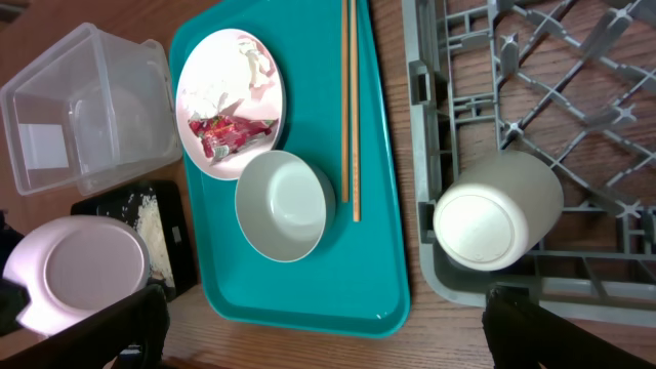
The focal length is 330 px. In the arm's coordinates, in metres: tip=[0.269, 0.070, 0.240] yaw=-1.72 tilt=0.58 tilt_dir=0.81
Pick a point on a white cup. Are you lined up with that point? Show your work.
White cup: at (499, 206)
Going straight down, the gripper lands at: (432, 213)
Error right in the image ≈ 0.042 m
Error up in the image ≈ 0.012 m
Image right, in the arm's axes = (cos(yaw), sin(yaw)) = (cos(-1.72), sin(-1.72)) = (-0.149, -0.989)
Image up, in the arm's axes = (-sin(yaw), cos(yaw)) = (0.989, -0.149)
Move = error right × image right + error up × image up = 0.042 × (-0.149, -0.989) + 0.012 × (0.989, -0.149) = (0.006, -0.043) m
Goal = tip + move = (0.269, 0.070) + (0.006, -0.043) = (0.275, 0.027) m
Distance to move = √(0.006² + (-0.043)²) = 0.043 m
Lined up (within 0.02 m)? 0.043 ≥ 0.02, so no
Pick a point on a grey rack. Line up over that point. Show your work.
Grey rack: at (586, 297)
Going straight down, the gripper lands at: (432, 213)
Error right in the image ≈ 0.090 m
Error up in the image ≈ -0.041 m
Image right, in the arm's axes = (cos(yaw), sin(yaw)) = (cos(-1.72), sin(-1.72)) = (-0.149, -0.989)
Image up, in the arm's axes = (-sin(yaw), cos(yaw)) = (0.989, -0.149)
Move = error right × image right + error up × image up = 0.090 × (-0.149, -0.989) + (-0.041) × (0.989, -0.149) = (-0.054, -0.083) m
Goal = tip + move = (0.269, 0.070) + (-0.054, -0.083) = (0.215, -0.013) m
Distance to move = √((-0.054)² + (-0.083)²) = 0.099 m
Already lined up (within 0.02 m)? 0.099 ≥ 0.02, so no
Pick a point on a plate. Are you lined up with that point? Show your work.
Plate: at (219, 88)
Going straight down, the gripper lands at: (432, 213)
Error right in the image ≈ -0.293 m
Error up in the image ≈ 0.122 m
Image right, in the arm's axes = (cos(yaw), sin(yaw)) = (cos(-1.72), sin(-1.72)) = (-0.149, -0.989)
Image up, in the arm's axes = (-sin(yaw), cos(yaw)) = (0.989, -0.149)
Move = error right × image right + error up × image up = -0.293 × (-0.149, -0.989) + 0.122 × (0.989, -0.149) = (0.164, 0.272) m
Goal = tip + move = (0.269, 0.070) + (0.164, 0.272) = (0.433, 0.342) m
Distance to move = √(0.164² + 0.272²) = 0.318 m
Lined up (within 0.02 m)? 0.318 ≥ 0.02, so no
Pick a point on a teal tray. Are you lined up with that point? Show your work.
Teal tray: at (338, 292)
Going straight down, the gripper lands at: (432, 213)
Error right in the image ≈ -0.117 m
Error up in the image ≈ -0.121 m
Image right, in the arm's axes = (cos(yaw), sin(yaw)) = (cos(-1.72), sin(-1.72)) = (-0.149, -0.989)
Image up, in the arm's axes = (-sin(yaw), cos(yaw)) = (0.989, -0.149)
Move = error right × image right + error up × image up = -0.117 × (-0.149, -0.989) + (-0.121) × (0.989, -0.149) = (-0.102, 0.134) m
Goal = tip + move = (0.269, 0.070) + (-0.102, 0.134) = (0.167, 0.204) m
Distance to move = √((-0.102)² + 0.134²) = 0.168 m
Lined up (within 0.02 m)? 0.168 ≥ 0.02, so no
